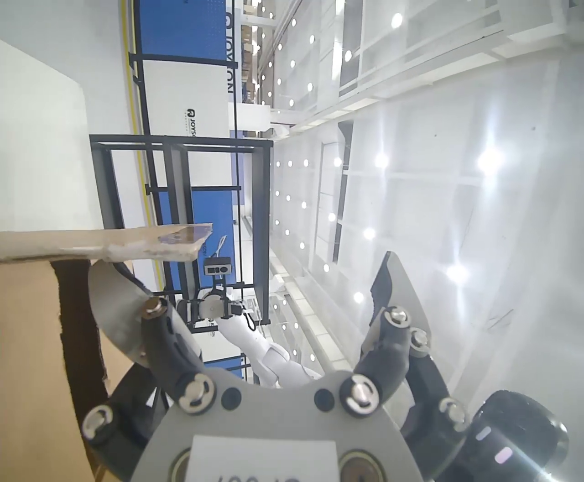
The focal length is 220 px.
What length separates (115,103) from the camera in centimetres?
193.8

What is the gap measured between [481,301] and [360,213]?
109.61 inches

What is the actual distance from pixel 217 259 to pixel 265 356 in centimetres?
37.5

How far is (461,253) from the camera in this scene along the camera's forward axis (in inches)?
136.55

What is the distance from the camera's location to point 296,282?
716.4cm

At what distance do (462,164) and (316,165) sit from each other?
11.417 ft

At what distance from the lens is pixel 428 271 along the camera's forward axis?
4.00 meters

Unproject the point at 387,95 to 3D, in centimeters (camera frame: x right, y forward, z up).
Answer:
(215.2, 417.7, 296.2)

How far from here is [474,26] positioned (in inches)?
107.40

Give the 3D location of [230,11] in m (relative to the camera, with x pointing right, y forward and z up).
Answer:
(-0.532, 2.228, 2.570)

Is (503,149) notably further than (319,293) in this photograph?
No

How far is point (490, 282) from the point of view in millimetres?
3135

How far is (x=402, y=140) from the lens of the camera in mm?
4181

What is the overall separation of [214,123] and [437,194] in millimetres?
3756

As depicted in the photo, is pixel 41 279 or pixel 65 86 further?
pixel 65 86

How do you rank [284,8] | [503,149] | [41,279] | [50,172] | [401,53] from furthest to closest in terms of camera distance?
[284,8]
[401,53]
[503,149]
[50,172]
[41,279]

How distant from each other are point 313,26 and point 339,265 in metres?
5.79

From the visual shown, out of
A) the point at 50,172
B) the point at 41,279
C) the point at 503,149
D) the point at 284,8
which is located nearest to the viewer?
the point at 41,279

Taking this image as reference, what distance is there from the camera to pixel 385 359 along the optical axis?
65 mm

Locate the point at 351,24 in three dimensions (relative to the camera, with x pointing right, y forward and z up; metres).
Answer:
(1.472, 4.103, 4.447)

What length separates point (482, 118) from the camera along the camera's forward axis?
2.96 m

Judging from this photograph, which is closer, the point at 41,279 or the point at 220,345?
the point at 41,279

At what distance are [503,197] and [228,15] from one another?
164.36 inches
